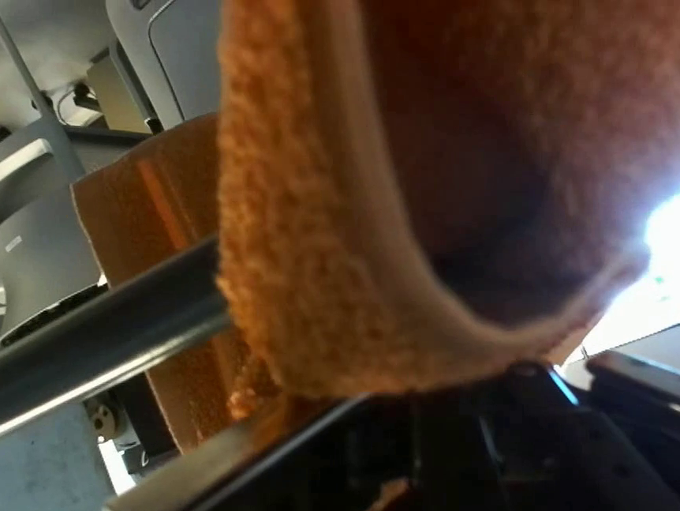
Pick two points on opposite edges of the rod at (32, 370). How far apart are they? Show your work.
Real span ≈ 1.9 cm
Opposite edges: (18, 342), (52, 409)
Apparent span = √((52 - 18)² + (409 - 342)²) = 75 px
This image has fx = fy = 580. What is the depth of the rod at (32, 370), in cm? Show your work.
Distance = focal length · real span / apparent span = 580 · 1.9 / 75 = 14.7 cm
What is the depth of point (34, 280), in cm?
126.6
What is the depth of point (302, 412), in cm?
10.0
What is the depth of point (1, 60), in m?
1.625
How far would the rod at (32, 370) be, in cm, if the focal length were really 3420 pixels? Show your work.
Distance = focal length · real span / apparent span = 3420 · 1.9 / 75 = 86.6 cm
